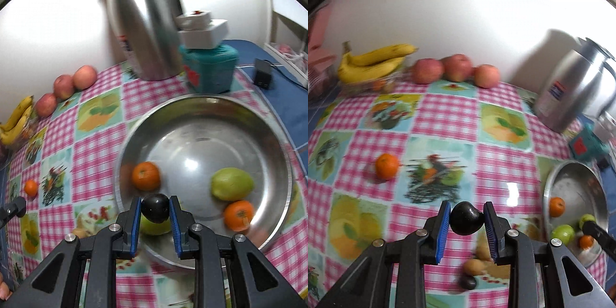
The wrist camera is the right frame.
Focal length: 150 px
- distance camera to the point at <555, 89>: 10.3 inches.
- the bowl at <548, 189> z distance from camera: 7.9 inches.
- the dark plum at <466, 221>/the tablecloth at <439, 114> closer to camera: The dark plum.
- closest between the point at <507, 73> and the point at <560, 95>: The point at <560, 95>.
